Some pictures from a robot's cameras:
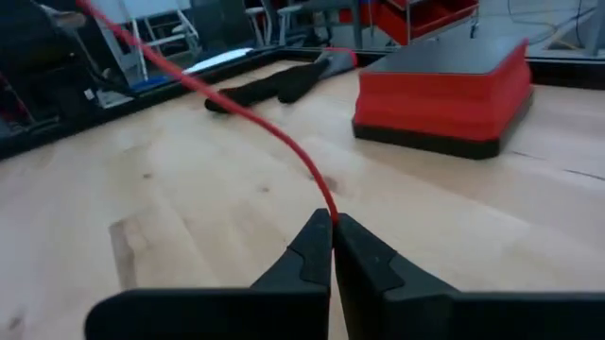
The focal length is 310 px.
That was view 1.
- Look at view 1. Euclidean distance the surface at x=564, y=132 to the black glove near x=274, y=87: 306 millimeters
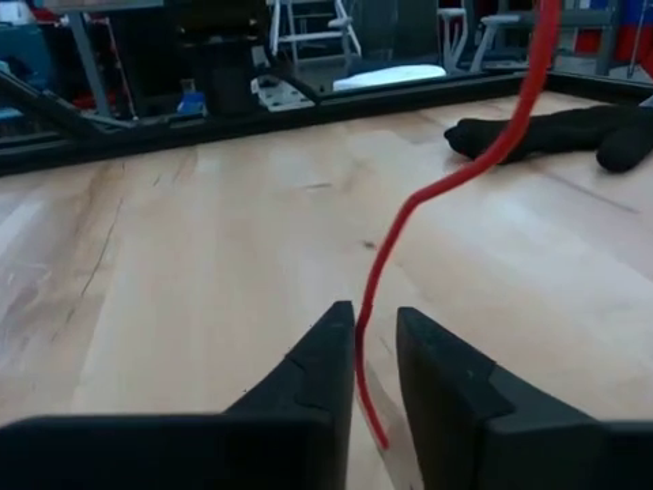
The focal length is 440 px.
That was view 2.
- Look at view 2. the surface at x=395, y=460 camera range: 117 millimeters
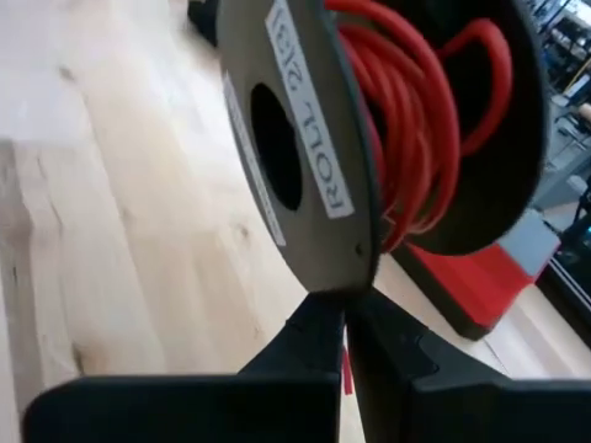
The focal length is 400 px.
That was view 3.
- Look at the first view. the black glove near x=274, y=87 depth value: 405 millimeters
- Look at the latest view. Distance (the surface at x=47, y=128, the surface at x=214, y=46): 177 millimeters
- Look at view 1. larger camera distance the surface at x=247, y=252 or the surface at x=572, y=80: the surface at x=572, y=80
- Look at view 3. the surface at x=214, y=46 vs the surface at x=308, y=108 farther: the surface at x=214, y=46
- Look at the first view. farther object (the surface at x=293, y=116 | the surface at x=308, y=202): the surface at x=293, y=116
